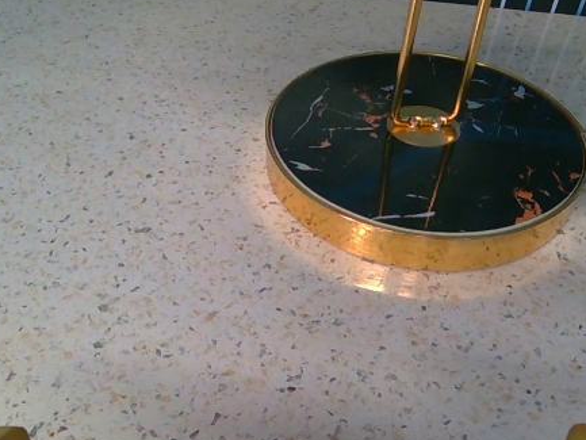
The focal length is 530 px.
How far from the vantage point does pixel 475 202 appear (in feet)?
0.734

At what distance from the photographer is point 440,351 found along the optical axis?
194 mm

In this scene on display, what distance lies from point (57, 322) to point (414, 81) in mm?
215

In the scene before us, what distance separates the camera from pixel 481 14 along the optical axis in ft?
0.750

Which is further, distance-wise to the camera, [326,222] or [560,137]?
[560,137]

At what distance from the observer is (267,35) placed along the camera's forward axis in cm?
37.8

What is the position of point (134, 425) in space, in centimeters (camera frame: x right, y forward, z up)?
(-5.3, 17.2, -6.9)

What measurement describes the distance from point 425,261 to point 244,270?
75mm

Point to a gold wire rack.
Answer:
[429, 157]

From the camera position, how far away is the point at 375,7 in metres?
0.413

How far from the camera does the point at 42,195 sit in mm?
256

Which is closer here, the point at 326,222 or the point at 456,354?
the point at 456,354

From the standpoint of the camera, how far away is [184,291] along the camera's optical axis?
8.41 inches

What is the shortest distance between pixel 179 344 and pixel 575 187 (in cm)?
17.9

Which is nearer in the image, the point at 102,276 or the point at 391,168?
the point at 102,276

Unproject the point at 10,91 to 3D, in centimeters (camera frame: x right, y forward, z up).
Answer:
(-17.2, 32.4, 7.8)

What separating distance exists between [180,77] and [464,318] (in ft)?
0.748

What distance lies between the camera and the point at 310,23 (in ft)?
1.286
